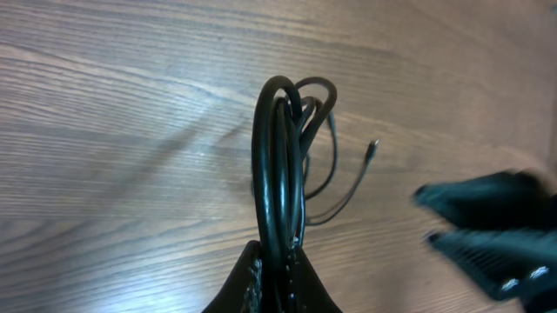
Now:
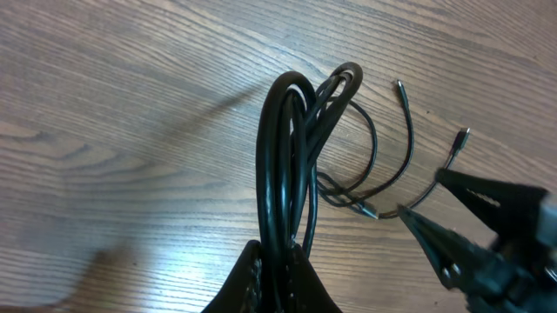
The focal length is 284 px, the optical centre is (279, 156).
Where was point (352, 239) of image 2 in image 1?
hidden
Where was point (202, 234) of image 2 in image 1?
[126, 279]
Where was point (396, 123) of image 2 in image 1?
hidden
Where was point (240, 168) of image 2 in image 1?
[152, 202]
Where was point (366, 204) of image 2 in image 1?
hidden
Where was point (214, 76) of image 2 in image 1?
[102, 118]
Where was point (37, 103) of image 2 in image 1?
out of view
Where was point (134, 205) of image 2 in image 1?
[38, 271]
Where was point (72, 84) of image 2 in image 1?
out of view
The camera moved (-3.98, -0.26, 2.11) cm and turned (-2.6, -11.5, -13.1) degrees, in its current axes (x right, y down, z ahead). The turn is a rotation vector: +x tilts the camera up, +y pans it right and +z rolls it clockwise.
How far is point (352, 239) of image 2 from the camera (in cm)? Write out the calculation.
Match in image 1: hidden, so can't triangulate
Depth ≈ 37.4 cm
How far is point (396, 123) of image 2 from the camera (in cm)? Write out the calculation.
Match in image 1: hidden, so can't triangulate
Depth ≈ 36.0 cm
